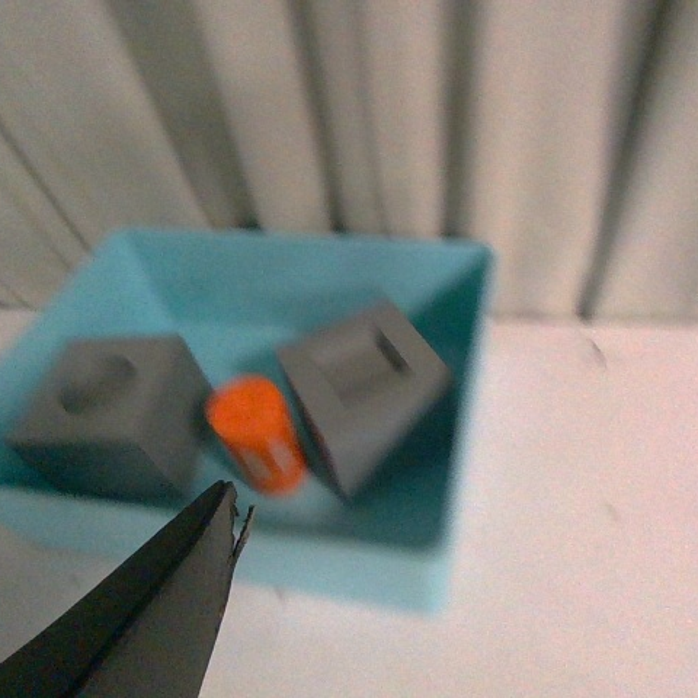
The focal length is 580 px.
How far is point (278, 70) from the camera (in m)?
0.348
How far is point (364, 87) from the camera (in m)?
0.347
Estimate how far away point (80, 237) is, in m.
0.483
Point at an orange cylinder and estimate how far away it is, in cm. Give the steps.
Location: (246, 413)
Edge pixels: (232, 455), (289, 417)
Size in pixels = sqrt((289 - 232)^2 + (455 - 417)^2) = 69 px
Real size: about 4.2 cm
Depth = focal length * real size / size in pixels = 580 * 4.2 / 69 = 35.3 cm
